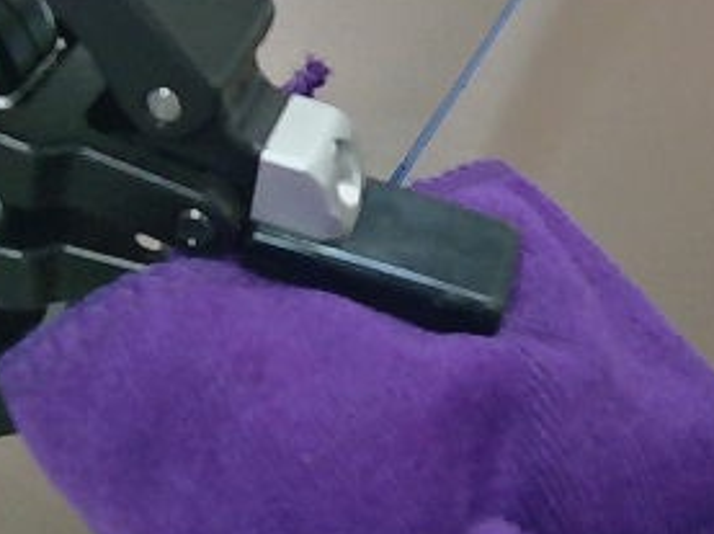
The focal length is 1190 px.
Give the depth of point (694, 416) relative to the camera.
A: 33.7 cm B: 17.5 cm C: 65.1 cm D: 9.0 cm
=> B
the depth at point (261, 442)?
A: 28.0 cm B: 16.0 cm
=> B
What is the depth value of point (19, 419)?
A: 4.8 cm B: 7.3 cm C: 16.7 cm D: 11.0 cm
=> C
Any idea how far point (27, 375) is from point (694, 416)?
A: 4.7 cm B: 9.6 cm C: 2.3 cm
=> B
Next, the distance between point (122, 388) and point (19, 419).
=> 1.6 cm
